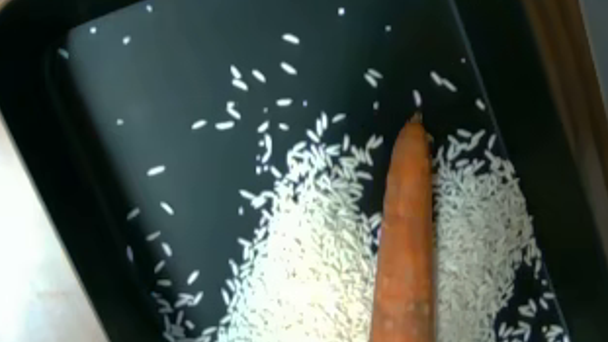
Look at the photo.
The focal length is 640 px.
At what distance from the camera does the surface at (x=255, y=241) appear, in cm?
about 27.0 centimetres
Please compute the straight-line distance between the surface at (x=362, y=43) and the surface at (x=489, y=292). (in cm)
about 12.4 centimetres
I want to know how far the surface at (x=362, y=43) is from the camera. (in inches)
about 10.4 inches
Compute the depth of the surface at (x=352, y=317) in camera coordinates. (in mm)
about 274 millimetres
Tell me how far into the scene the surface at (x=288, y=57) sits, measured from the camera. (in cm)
about 26.2 centimetres
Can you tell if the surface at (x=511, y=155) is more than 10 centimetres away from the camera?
yes
